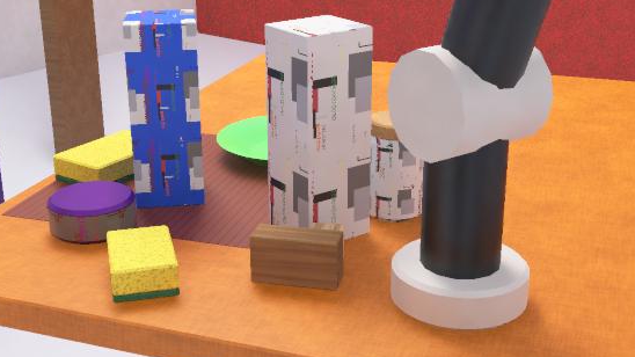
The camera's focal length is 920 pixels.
range to the can at (90, 211) (inches): 34.0
the surface at (188, 223) vs the block at (297, 256) farther: surface at (188, 223)
the box at (319, 122) distance from viewpoint (inches): 32.3
measured distance the can at (90, 211) to the sponge at (143, 263) (inches): 4.7
how much farther the surface at (184, 190) is than the sponge at (143, 263) (inches): 7.3
measured depth of the surface at (444, 126) (inches): 26.5
